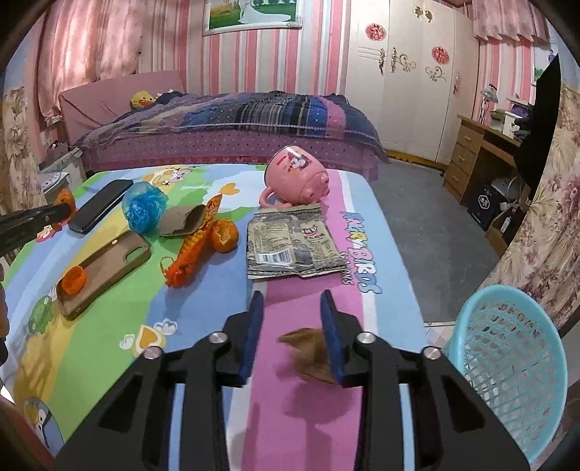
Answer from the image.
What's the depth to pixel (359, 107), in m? 1.94 m
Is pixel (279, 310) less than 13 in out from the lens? yes
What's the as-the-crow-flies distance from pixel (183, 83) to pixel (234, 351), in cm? 357 cm
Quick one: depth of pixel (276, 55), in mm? 2127 mm
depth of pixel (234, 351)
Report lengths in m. 0.07 m
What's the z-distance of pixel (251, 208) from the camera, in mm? 313 mm
